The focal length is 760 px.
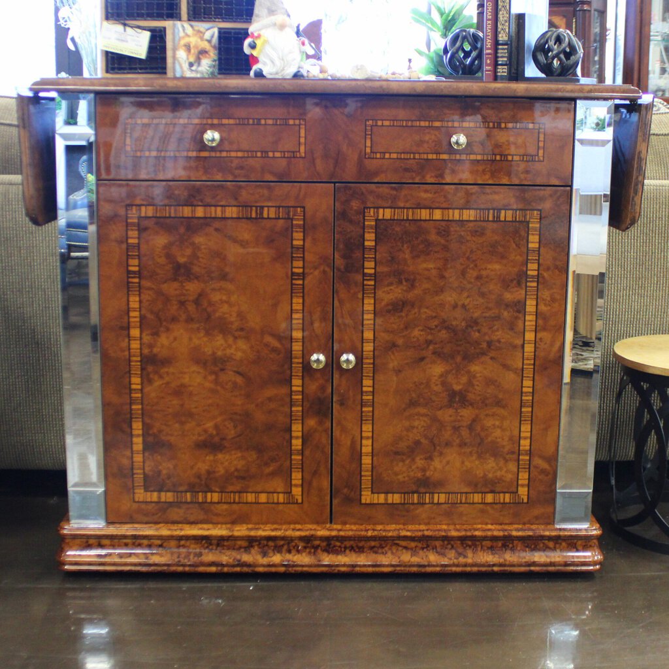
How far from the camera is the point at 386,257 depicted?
4.65 feet

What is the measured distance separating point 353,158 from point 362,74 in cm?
19

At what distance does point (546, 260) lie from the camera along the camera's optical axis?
4.68 feet

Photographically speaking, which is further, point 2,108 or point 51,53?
point 51,53

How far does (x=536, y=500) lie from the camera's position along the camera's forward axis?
149 cm

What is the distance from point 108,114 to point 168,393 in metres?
0.53

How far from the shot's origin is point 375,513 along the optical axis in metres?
1.49

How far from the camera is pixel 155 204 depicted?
55.1 inches

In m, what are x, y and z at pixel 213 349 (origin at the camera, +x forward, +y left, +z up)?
(1.44, 0.23, -0.03)

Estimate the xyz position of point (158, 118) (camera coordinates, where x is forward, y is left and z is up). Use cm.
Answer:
(137, 32, 39)

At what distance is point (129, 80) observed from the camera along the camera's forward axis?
52.4 inches

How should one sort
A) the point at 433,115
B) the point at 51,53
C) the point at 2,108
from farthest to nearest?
the point at 51,53 > the point at 2,108 > the point at 433,115

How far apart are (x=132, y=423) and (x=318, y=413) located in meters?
0.36

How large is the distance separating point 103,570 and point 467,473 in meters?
0.74

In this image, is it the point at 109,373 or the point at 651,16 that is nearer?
the point at 109,373

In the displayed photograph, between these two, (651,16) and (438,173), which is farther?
(651,16)

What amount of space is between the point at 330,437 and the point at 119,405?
1.35ft

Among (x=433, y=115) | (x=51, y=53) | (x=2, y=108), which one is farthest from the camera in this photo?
(x=51, y=53)

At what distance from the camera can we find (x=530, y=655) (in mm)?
1249

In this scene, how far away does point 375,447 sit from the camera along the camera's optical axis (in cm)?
147

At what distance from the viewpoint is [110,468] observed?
4.83ft

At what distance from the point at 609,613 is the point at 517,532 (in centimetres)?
22

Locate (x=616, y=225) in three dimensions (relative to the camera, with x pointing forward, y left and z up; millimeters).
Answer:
(1495, -558, 217)
